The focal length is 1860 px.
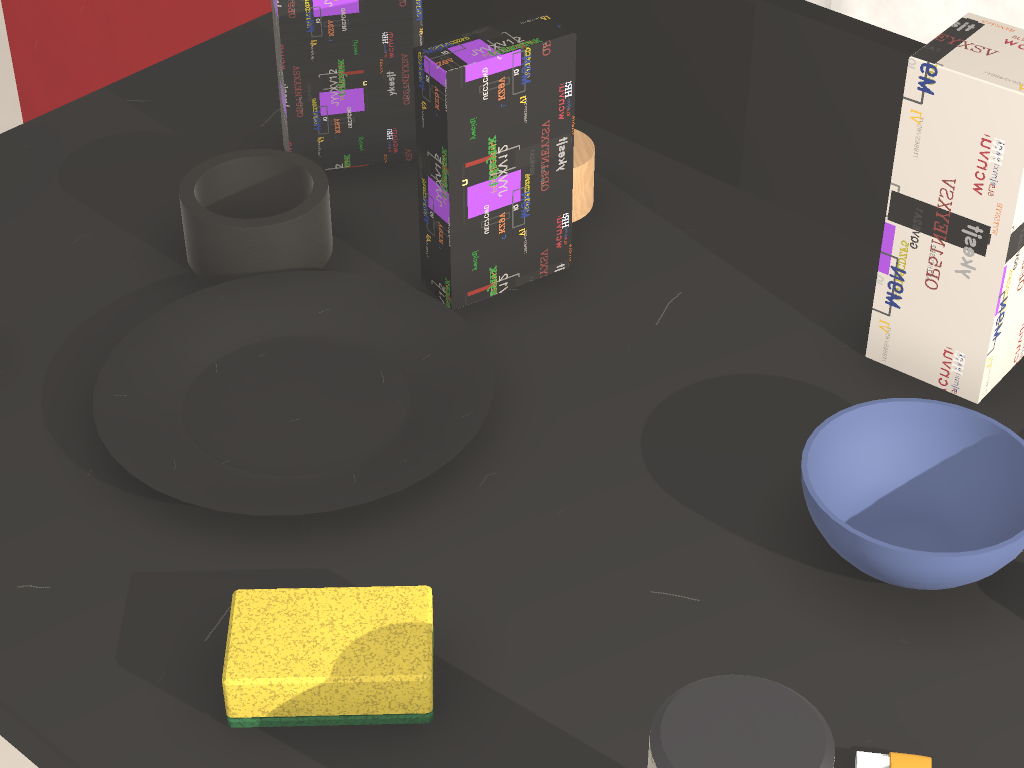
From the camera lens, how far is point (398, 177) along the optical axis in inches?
50.83

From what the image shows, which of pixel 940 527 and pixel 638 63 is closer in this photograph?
pixel 940 527

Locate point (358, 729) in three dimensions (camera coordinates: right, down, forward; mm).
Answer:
(-74, 166, 891)

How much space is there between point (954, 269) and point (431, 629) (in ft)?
1.229

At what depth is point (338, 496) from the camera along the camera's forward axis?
3.287ft

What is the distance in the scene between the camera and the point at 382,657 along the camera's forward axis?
2.900 feet

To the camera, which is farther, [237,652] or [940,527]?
[940,527]

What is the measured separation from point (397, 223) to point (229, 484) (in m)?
0.291

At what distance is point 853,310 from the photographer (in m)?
1.165

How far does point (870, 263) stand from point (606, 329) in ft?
0.620

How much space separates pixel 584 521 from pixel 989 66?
326 mm

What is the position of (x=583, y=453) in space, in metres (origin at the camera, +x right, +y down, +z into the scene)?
(0.041, 0.039, 1.054)

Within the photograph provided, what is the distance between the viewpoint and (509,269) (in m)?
1.173

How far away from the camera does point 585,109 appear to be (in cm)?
141.6

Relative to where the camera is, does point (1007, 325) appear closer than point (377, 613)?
No

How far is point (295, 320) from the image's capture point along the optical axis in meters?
1.143

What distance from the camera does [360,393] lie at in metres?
1.092
